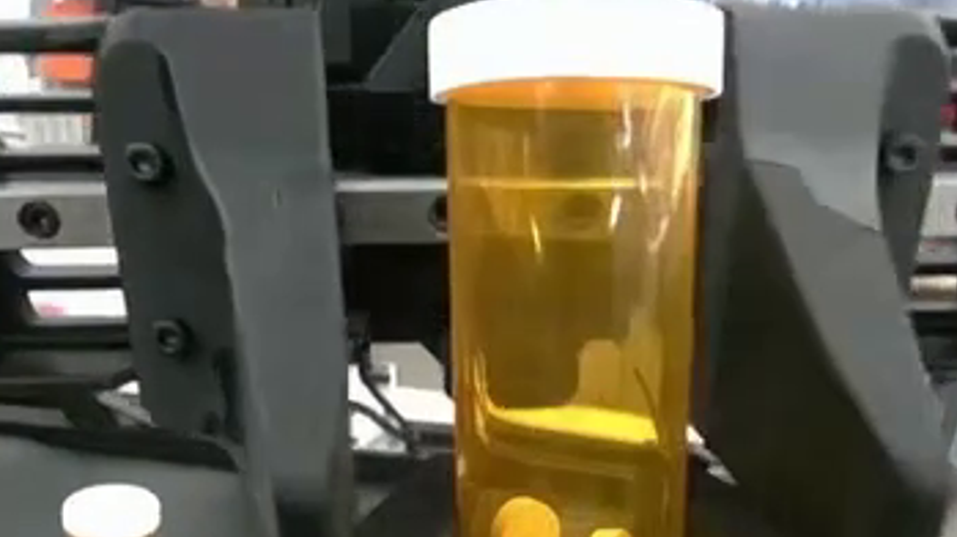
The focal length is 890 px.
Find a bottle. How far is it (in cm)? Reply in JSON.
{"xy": [574, 357], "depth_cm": 8.1}
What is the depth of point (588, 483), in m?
0.08
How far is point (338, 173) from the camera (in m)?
0.13
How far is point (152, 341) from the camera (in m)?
0.12
